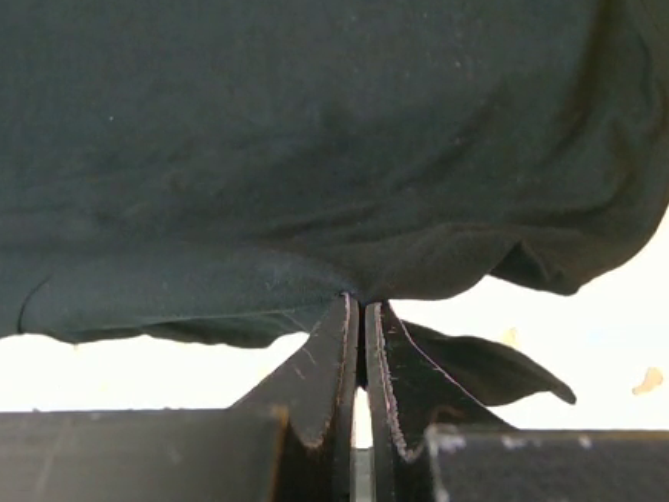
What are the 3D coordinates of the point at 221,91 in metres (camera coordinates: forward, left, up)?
(0.396, 0.074, 0.105)

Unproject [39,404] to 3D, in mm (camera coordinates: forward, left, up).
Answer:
(579, 275, -142)

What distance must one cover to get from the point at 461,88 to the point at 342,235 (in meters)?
0.105

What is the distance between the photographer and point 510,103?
0.301m

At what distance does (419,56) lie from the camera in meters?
0.323

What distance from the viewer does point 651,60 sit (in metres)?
0.266

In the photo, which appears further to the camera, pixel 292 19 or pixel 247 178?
pixel 247 178

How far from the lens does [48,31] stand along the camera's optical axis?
1.544ft

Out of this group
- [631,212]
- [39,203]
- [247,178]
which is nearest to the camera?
[631,212]

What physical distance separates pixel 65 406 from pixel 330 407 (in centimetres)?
55.0

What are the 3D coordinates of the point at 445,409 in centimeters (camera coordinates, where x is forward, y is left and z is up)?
(8.0, -1.5, -2.1)

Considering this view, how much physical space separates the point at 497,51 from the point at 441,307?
0.145m

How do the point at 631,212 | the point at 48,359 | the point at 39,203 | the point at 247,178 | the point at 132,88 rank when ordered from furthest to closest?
1. the point at 48,359
2. the point at 39,203
3. the point at 132,88
4. the point at 247,178
5. the point at 631,212

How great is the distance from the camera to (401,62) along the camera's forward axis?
32.9 centimetres

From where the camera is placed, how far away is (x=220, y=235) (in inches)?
15.79

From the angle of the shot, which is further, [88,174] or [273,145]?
[88,174]

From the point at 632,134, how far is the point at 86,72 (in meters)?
0.383

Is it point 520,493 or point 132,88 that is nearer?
point 520,493

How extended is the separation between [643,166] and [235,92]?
0.248 m

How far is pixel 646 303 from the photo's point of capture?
0.951ft

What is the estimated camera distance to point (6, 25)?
0.496 m

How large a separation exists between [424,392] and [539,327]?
255mm

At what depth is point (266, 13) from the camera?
1.206 ft
